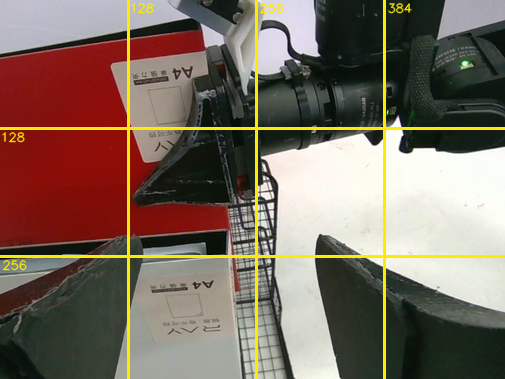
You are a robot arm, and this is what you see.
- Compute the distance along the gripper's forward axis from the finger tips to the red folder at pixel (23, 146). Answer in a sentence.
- That'd be 10.5 cm.
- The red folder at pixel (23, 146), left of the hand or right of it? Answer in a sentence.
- It's left for the red folder at pixel (23, 146).
